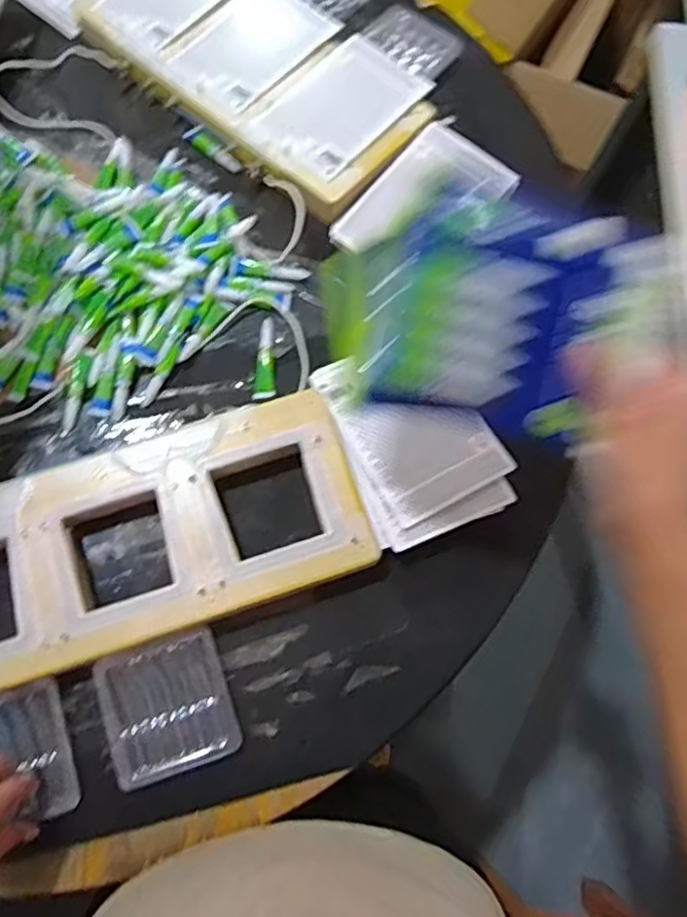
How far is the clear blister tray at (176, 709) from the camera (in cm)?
53.1
